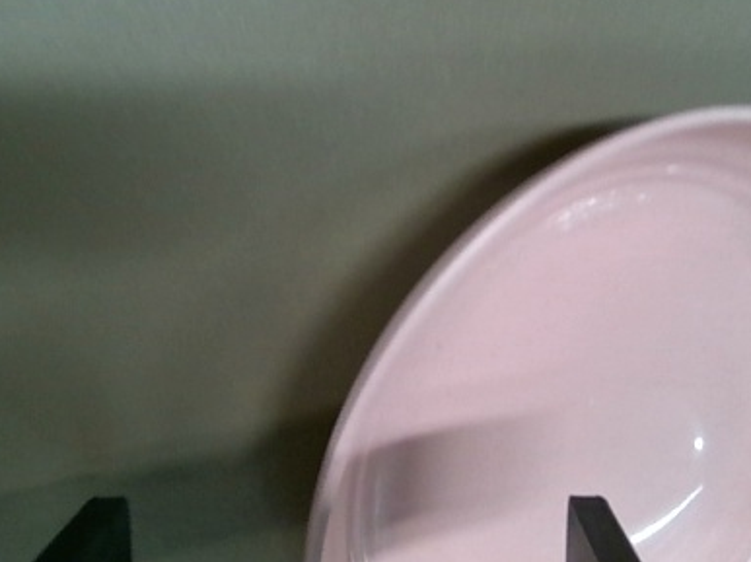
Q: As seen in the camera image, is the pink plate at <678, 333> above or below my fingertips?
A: above
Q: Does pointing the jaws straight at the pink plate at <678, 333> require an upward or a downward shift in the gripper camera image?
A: up
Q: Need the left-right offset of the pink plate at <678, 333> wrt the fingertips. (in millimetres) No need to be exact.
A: 89 mm right
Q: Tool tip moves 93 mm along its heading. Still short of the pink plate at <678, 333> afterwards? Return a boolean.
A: false
